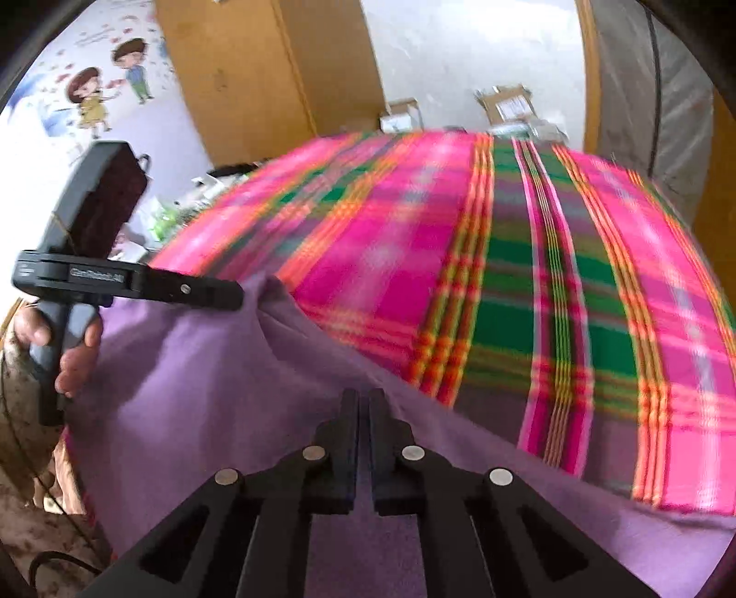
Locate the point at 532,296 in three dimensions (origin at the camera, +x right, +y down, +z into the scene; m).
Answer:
(0.107, -0.017, 0.158)

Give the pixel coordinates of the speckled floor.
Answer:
(28,506)

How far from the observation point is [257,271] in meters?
0.24

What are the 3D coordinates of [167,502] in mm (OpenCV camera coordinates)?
(-113, 102, 106)

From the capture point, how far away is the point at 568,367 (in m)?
0.12

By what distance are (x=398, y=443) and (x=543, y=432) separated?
0.08 meters

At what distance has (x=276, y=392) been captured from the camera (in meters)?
0.14

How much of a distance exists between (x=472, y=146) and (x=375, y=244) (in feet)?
0.96

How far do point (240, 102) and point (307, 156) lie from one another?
79.3 centimetres

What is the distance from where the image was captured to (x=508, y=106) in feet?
2.36

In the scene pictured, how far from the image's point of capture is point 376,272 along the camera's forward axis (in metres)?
0.20

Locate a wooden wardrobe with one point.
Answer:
(258, 69)

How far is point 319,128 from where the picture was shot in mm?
846

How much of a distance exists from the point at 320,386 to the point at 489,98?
1208 millimetres

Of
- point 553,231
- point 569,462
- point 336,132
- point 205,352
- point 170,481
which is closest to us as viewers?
point 569,462

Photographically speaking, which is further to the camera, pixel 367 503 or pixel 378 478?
pixel 367 503

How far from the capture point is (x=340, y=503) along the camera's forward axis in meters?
0.06

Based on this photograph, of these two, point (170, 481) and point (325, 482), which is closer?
point (325, 482)

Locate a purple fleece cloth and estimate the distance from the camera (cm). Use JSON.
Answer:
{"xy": [193, 368], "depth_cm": 16.5}

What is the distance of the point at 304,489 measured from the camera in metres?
0.06
